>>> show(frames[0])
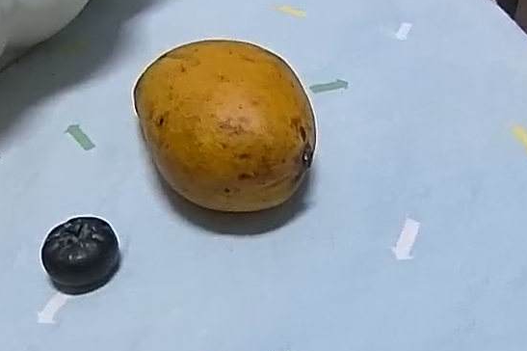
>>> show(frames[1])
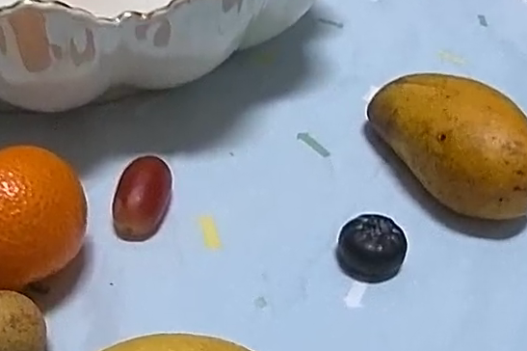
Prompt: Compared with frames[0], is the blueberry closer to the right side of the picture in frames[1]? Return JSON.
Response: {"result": "yes"}

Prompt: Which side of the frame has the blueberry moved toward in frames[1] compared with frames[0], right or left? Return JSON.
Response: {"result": "right"}

